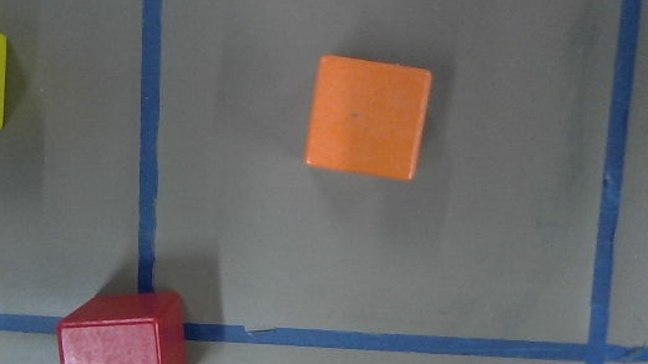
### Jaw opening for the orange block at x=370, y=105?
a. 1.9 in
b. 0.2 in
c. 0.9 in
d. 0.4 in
a

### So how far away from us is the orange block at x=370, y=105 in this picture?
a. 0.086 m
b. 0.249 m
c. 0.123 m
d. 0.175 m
b

